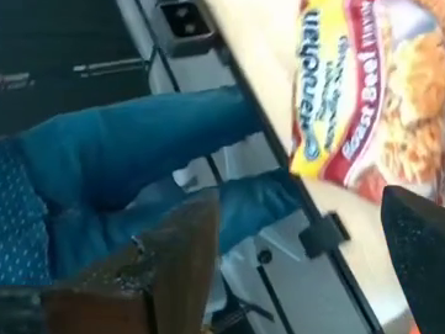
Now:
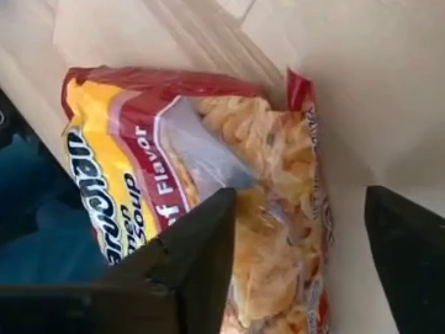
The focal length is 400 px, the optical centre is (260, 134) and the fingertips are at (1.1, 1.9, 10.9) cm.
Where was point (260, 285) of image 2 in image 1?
[422, 94]
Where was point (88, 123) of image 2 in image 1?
[325, 4]
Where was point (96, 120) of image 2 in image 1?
[333, 0]
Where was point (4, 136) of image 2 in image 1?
[207, 45]
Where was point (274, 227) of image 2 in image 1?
[440, 56]
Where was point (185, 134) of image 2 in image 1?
[397, 2]
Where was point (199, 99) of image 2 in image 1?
out of view
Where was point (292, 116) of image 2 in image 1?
out of view
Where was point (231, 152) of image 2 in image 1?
[423, 11]
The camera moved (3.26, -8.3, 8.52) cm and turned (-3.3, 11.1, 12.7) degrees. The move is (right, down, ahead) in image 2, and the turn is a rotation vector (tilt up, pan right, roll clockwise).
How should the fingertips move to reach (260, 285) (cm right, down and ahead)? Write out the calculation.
Same point in image 1: (422, 94)
Lens distortion: small
Without the rotation = (422, 94) rotated by (3.3, -11.1, -12.7) degrees = (325, 49)
Disparity in y = 49 - 285 = -236 px
Pixels from centre = 49 - 134 = -85 px
Depth = (focal length * move down - pixels from centre * move ahead) / disparity = (400 * (-8.3) - (-85) * 8.52) / (-236) = (-3320 - (-724.2)) / (-236) = -2595.8 / (-236) = 11.0 cm
Right of the camera = (x - centre x) * depth / focal length = (260 - 260) * 11.0 / 400 = 0.0 cm
Down from the camera = (y - centre y) * depth / focal length = (285 - 134) * 11.0 / 400 = 4.2 cm
From the fingertips = (right, down, depth) - fingertips = (0.0, 4.2, 11.0) - (1.1, 1.9, 10.9) = (-1.1, 2.3, 0.1) cm
Would closing now pinch that exact spot? no
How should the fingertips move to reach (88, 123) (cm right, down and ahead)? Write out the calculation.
Same point in image 1: (325, 4)
Lens distortion: small
Without the rotation = (325, 4) rotated by (3.3, -11.1, -12.7) degrees = (215, -24)
Disparity in y = -24 - 123 = -147 px
Pixels from centre = -24 - 134 = -158 px
Depth = (focal length * move down - pixels from centre * move ahead) / disparity = (400 * (-8.3) - (-158) * 8.52) / (-147) = (-3320 - (-1346.16)) / (-147) = -1973.84 / (-147) = 13.4 cm
Right of the camera = (x - centre x) * depth / focal length = (88 - 260) * 13.4 / 400 = -5.8 cm
Down from the camera = (y - centre y) * depth / focal length = (123 - 134) * 13.4 / 400 = -0.4 cm
From the fingertips = (right, down, depth) - fingertips = (-5.8, -0.4, 13.4) - (1.1, 1.9, 10.9) = (-6.9, -2.3, 2.5) cm
Would closing now pinch that exact spot? no
